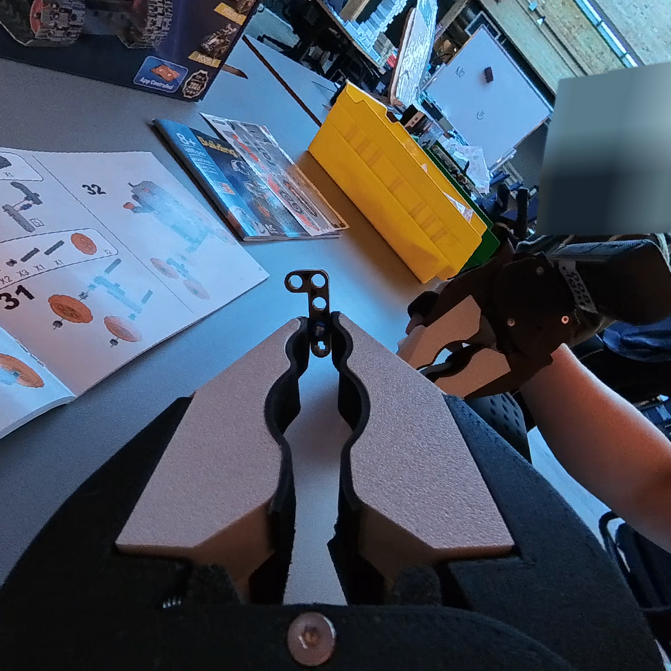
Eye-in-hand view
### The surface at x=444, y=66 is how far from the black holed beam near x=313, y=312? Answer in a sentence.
As the crow flies, the black holed beam near x=313, y=312 to the surface at x=444, y=66 is 4142 millimeters.

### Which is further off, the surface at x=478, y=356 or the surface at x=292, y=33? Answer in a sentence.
Of the surface at x=478, y=356 and the surface at x=292, y=33, the more distant from the viewpoint is the surface at x=292, y=33.

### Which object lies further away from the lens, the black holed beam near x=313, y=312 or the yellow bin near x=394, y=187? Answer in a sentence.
Of the black holed beam near x=313, y=312 and the yellow bin near x=394, y=187, the camera is farther from the yellow bin.

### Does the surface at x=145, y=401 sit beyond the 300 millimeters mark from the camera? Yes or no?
no

